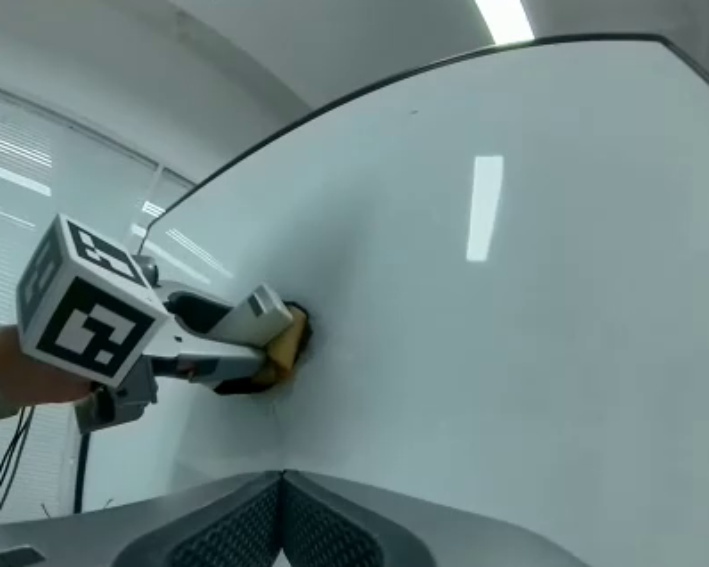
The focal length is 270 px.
The spot at 207,339 is at a depth of 0.19 metres.
The segment joining the spot at 412,462 and the spot at 89,387 has a length of 0.26 metres.
Depth-wise, of the spot at 339,238 and the spot at 89,387, the nearer is the spot at 89,387.
Comparing the spot at 152,393 and the spot at 280,93, the smaller distance from the camera belongs to the spot at 152,393.
Between the spot at 207,339 and the spot at 152,393, the distance is 0.06 metres.
Looking through the camera, the spot at 89,369 is about 0.10 metres away.
